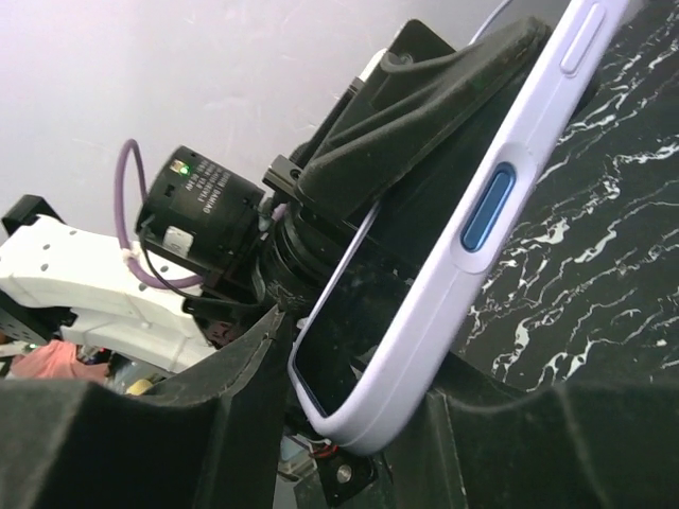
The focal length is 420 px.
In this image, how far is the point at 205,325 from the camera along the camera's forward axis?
0.909 ft

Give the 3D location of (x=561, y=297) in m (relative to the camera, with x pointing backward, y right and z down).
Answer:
(-0.446, 0.239, 0.042)

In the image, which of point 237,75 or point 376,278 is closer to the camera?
point 376,278

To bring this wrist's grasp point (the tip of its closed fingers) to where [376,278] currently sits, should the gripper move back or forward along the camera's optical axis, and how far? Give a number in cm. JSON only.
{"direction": "back", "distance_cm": 2.5}

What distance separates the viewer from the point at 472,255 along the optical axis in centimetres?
7.6

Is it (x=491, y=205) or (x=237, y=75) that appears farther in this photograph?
(x=237, y=75)

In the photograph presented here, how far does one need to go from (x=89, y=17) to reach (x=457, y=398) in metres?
0.632

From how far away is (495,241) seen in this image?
0.255 ft

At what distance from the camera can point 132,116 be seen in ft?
1.877

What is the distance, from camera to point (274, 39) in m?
0.574

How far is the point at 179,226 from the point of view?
0.208 metres

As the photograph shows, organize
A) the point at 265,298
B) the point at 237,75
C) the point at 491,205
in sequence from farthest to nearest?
the point at 237,75, the point at 265,298, the point at 491,205

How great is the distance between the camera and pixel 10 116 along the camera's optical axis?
1.747 feet

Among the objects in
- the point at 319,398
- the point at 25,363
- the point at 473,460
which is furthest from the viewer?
the point at 25,363

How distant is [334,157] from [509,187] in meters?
0.062

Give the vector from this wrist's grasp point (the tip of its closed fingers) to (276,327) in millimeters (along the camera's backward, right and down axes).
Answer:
(30, -17, 0)

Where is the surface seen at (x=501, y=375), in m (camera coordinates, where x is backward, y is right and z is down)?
(-0.436, 0.170, 0.123)

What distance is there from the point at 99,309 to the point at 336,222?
0.906 feet

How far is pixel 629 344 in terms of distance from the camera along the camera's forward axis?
0.377 meters

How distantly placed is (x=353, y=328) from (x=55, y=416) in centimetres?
8.6

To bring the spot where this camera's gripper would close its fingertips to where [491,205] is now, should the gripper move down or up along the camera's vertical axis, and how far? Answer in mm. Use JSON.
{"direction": "up", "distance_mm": 30}

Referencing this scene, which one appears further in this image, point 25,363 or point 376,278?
point 25,363

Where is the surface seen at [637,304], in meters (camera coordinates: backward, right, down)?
(-0.393, 0.284, 0.044)

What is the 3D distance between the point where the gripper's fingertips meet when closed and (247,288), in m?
0.111

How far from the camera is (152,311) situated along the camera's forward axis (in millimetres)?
307

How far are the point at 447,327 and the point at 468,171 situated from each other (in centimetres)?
5.2

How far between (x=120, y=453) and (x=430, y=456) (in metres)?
0.049
